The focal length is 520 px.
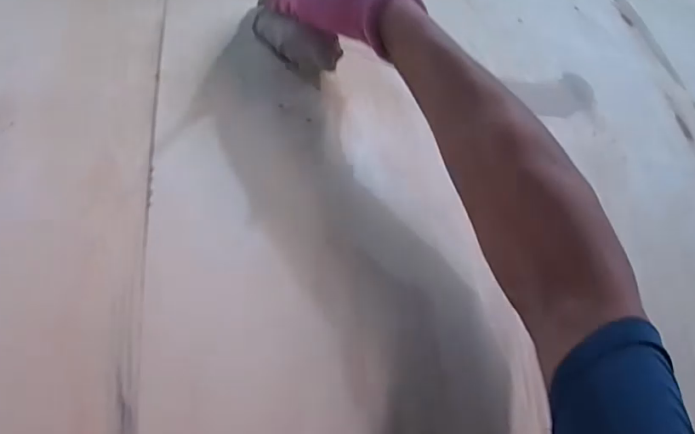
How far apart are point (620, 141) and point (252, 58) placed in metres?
0.434

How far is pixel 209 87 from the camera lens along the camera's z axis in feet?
1.287

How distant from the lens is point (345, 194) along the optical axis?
1.242 feet

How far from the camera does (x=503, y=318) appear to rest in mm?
363

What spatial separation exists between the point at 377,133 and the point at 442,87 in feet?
0.356

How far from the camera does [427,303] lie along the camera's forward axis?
351 mm

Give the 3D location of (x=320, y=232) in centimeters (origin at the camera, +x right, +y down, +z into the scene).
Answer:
(-1.9, 1.0, 35.6)

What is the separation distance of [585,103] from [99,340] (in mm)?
569

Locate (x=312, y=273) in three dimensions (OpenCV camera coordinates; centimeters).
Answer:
(-2.2, 3.7, 33.6)

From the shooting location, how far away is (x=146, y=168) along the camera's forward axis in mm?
335

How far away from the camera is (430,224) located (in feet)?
1.277

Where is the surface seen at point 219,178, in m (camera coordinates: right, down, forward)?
(-0.088, -0.026, 0.350)

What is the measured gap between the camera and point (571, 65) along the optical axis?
0.617 m

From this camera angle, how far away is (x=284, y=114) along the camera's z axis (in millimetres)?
402

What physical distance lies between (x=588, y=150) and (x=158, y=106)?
43.7 centimetres

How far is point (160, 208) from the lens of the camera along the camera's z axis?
0.322 meters
